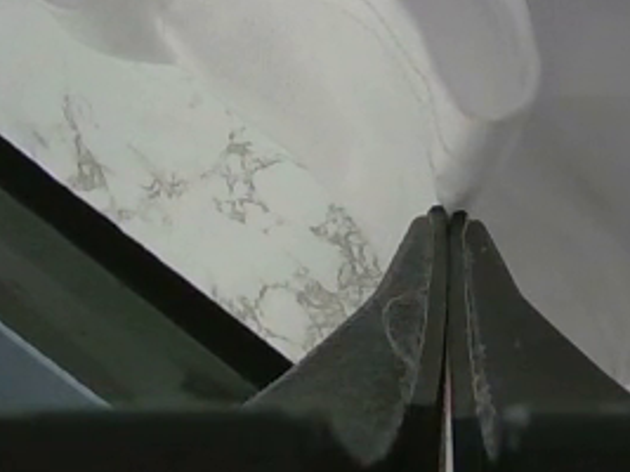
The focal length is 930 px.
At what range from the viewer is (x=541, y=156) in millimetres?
209

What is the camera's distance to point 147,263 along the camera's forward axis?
36.5cm

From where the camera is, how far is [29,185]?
0.370 meters

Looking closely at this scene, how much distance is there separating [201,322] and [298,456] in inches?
13.43

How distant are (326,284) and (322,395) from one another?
0.732 feet

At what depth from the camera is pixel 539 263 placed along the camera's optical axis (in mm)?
229

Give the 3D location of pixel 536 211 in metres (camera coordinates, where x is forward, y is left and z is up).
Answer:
(0.219, -0.054, 0.006)

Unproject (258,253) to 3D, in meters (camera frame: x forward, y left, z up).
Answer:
(0.315, 0.018, -0.005)

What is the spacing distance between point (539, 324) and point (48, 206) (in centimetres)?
30.3

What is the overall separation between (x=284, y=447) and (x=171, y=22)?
20.4 centimetres

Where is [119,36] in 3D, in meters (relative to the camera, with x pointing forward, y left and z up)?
(0.239, 0.049, 0.051)

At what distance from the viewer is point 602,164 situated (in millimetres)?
203

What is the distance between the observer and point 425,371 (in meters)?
0.088

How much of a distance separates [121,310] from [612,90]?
0.262m

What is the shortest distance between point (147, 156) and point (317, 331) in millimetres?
84

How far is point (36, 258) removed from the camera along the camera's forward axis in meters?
0.407

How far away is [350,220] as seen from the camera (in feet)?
0.897

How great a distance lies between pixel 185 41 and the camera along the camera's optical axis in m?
0.230
